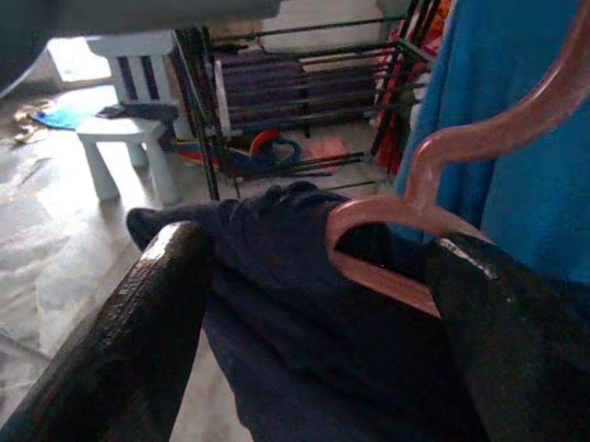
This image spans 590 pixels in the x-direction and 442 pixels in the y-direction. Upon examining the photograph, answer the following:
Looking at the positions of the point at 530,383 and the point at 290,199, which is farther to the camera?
the point at 290,199

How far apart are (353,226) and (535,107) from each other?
6.1 centimetres

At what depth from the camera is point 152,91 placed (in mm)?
1333

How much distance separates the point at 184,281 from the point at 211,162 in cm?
64.2

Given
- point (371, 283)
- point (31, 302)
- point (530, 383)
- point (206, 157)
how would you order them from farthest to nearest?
1. point (31, 302)
2. point (206, 157)
3. point (371, 283)
4. point (530, 383)

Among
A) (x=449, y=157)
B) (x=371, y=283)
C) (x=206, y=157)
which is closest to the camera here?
(x=449, y=157)

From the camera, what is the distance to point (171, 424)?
0.248ft

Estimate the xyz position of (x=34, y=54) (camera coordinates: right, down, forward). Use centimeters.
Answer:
(-4.5, -2.9, 6.5)

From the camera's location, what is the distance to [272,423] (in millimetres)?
179

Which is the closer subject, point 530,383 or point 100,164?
point 530,383

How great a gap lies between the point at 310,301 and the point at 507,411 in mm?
85

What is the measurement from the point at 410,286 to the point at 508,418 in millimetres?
54

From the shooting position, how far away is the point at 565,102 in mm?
73

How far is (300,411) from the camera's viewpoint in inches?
6.17

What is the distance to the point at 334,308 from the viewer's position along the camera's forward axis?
14.1cm

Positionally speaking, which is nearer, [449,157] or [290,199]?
[449,157]

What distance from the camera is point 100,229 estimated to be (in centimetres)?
125.4

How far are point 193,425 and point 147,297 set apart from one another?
34.55 inches

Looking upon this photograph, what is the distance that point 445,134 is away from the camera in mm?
92

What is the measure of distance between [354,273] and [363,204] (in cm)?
2.7

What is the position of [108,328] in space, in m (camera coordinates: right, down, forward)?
(-0.030, 0.017, 0.060)

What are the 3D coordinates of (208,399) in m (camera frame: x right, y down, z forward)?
(-0.203, 0.394, 0.846)

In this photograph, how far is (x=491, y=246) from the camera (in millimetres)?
84
